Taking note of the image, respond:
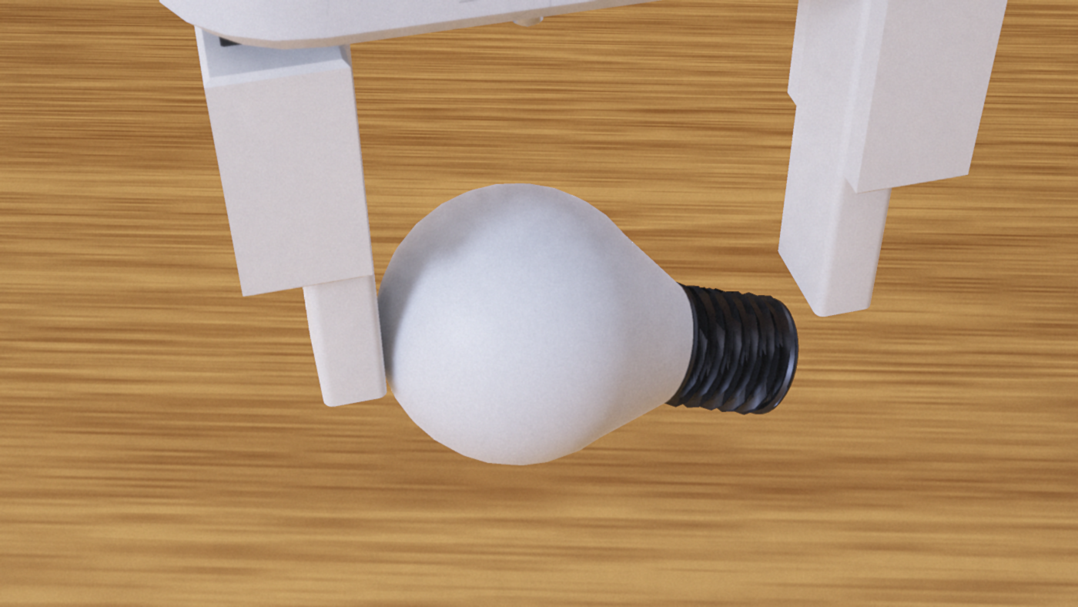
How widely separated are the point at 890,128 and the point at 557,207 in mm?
62

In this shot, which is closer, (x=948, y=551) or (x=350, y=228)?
(x=350, y=228)

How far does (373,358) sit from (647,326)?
0.052 metres

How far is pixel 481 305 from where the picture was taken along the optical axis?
266 mm

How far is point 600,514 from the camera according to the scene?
393mm

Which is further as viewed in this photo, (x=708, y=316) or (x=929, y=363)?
(x=929, y=363)

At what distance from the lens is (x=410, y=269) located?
0.276m

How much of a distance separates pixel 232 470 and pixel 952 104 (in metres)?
0.229

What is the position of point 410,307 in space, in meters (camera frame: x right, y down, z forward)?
(-0.023, 0.001, 0.273)

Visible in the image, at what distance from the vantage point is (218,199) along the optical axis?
541 mm

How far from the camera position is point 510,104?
0.613 meters

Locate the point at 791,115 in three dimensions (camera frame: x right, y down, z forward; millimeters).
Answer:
(102, -76, 605)

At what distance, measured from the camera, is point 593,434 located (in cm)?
28.3

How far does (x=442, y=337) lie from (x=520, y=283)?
0.057ft

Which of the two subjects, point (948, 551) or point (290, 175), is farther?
point (948, 551)

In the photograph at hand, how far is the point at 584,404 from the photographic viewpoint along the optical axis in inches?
10.77

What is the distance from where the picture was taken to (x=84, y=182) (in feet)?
1.808
